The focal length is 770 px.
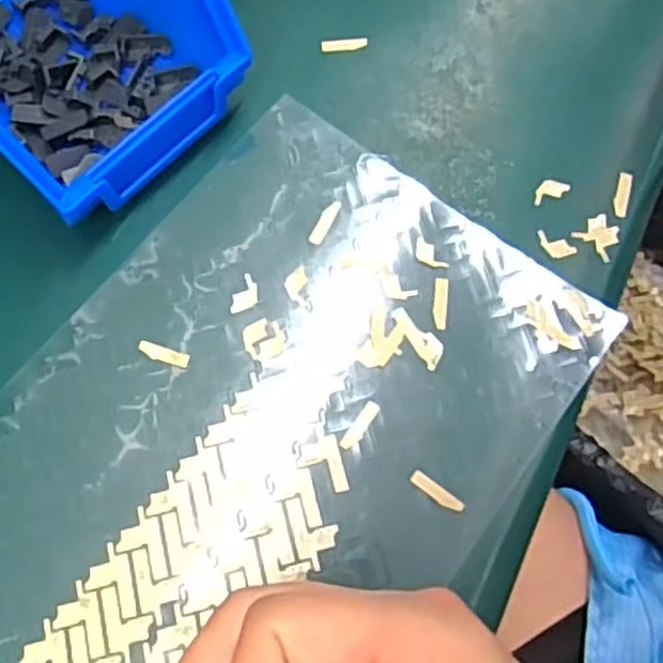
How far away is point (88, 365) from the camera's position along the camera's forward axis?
31.2 cm

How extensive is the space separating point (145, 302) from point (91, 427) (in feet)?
0.182

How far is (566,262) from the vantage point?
0.335 m

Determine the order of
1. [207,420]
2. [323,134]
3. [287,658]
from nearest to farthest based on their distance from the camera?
1. [287,658]
2. [207,420]
3. [323,134]

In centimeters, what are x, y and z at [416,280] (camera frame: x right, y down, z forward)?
(3.6, -2.2, 33.0)

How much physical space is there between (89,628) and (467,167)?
245 millimetres

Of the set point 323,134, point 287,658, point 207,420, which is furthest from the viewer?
point 323,134

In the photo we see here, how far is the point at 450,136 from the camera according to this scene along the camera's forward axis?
35.2 cm

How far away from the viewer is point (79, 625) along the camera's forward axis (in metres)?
0.288

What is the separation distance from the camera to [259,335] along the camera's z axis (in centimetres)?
32.0

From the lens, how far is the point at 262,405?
0.313 meters

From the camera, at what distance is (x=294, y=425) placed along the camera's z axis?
0.311 m

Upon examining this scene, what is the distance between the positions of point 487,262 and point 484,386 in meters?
0.054

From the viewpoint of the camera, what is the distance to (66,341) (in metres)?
0.314

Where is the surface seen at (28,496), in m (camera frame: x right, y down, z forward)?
(-0.117, 0.063, 0.298)

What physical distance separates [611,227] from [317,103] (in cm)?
14.3

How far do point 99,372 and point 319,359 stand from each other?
9.0 centimetres

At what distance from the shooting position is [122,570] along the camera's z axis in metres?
0.293

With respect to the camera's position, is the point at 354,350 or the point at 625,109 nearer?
the point at 354,350

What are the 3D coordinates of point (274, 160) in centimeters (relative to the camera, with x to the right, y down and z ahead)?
(-2.6, -7.7, 34.3)

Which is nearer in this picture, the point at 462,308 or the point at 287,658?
the point at 287,658

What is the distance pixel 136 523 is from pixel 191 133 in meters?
0.161
